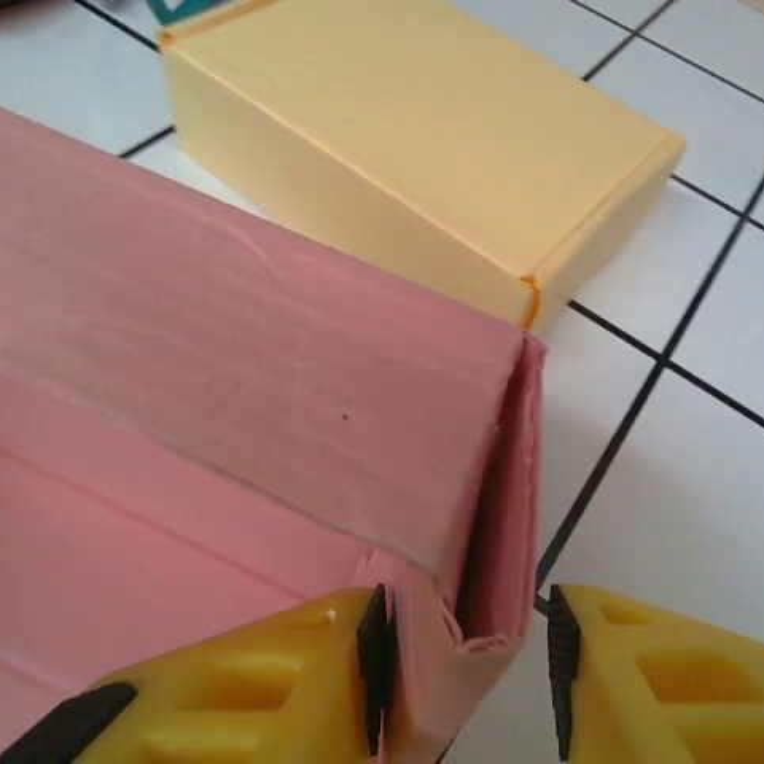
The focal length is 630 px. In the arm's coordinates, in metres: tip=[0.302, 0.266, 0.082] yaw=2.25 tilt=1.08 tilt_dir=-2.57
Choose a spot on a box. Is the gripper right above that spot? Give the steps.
Box: at (390, 128)
Where the gripper would land: (413, 697)
Error right in the picture: about -0.018 m
Error up in the picture: about 0.153 m
Picture right, in the arm's axes = (cos(yaw), sin(yaw)) = (cos(2.25), sin(2.25)) = (-0.628, 0.778)
Picture up, in the arm's axes = (-sin(yaw), cos(yaw)) = (-0.778, -0.628)
Move = error right * picture right + error up * picture up = -0.018 * (-0.628, 0.778) + 0.153 * (-0.778, -0.628) = (-0.108, -0.110) m
Target = tip + move = (0.302, 0.266) + (-0.108, -0.110) = (0.194, 0.156) m
Distance to move = sqrt((-0.108)^2 + (-0.110)^2) = 0.154 m
Lined up (within 0.02 m)? 0.154 >= 0.02, so no
